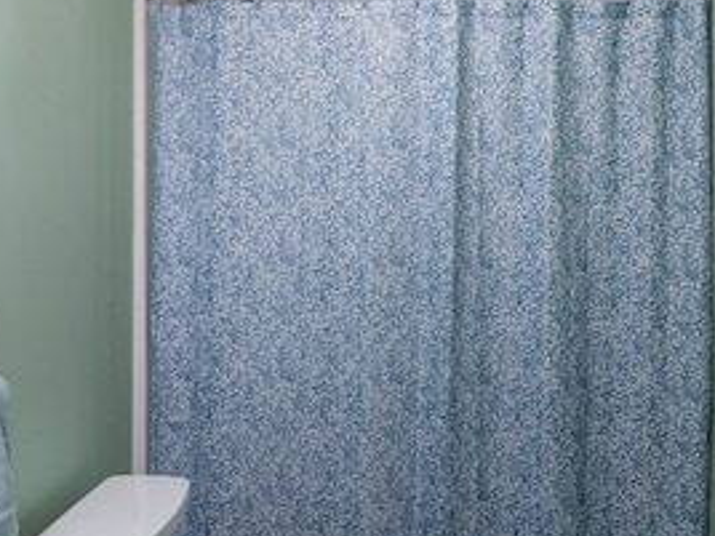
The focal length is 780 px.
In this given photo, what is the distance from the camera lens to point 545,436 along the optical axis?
204cm

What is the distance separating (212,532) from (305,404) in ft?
1.40

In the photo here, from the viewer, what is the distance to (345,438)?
209 cm

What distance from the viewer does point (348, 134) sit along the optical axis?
6.86 feet

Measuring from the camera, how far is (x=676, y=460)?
6.63 feet

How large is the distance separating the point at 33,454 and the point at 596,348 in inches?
54.1

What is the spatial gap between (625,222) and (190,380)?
1233mm

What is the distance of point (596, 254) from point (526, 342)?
298 mm

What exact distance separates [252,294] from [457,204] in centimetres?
60

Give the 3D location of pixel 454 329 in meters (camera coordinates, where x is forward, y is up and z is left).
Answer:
(2.07, -0.16, -0.26)

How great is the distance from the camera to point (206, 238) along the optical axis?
211 cm

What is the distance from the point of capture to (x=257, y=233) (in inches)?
82.7

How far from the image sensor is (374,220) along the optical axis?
208cm

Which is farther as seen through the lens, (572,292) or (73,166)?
(572,292)

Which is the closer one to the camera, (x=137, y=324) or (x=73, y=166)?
(x=73, y=166)

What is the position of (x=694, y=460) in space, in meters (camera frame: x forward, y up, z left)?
(2.01, -0.50, -0.89)

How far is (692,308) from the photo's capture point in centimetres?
202

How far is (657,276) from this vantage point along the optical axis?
2041 millimetres

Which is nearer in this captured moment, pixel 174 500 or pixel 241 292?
pixel 174 500

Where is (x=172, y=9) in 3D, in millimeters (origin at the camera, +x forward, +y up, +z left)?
(2129, 699, 498)

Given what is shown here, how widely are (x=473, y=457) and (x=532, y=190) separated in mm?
728
